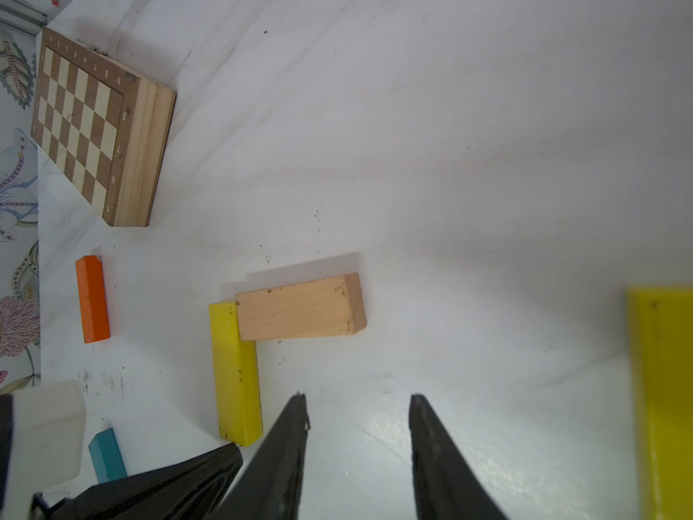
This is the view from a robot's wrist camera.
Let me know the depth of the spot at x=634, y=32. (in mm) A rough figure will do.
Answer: 99 mm.
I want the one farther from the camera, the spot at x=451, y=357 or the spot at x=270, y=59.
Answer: the spot at x=270, y=59
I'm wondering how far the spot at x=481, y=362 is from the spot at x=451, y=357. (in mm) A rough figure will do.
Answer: Roughly 13 mm.
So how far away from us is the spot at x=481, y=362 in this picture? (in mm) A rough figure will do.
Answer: Approximately 132 mm.
